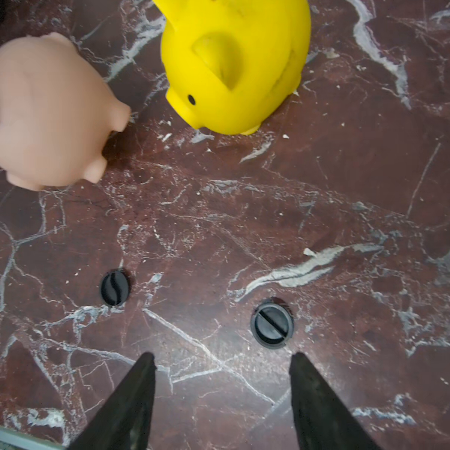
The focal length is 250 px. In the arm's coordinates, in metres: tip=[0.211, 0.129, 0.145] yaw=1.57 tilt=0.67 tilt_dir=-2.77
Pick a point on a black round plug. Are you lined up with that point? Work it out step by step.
Black round plug: pixel (272, 324)
Going straight down, the gripper lands at: (263, 309)
Error right in the image: about 0.007 m
Error up in the image: about -0.011 m
Image right, in the arm's axes = (cos(yaw), sin(yaw)) = (cos(1.57), sin(1.57)) = (0.001, 1.000)
Image up, in the arm's axes = (-sin(yaw), cos(yaw)) = (-1.000, 0.001)
Move = error right * image right + error up * image up = 0.007 * (0.001, 1.000) + (-0.011) * (-1.000, 0.001) = (0.011, 0.007) m
Goal = tip + move = (0.211, 0.129) + (0.011, 0.007) = (0.222, 0.136) m
Length of the move = sqrt(0.011^2 + 0.007^2) = 0.013 m
Lined up (within 0.02 m)? 0.013 < 0.02, so yes
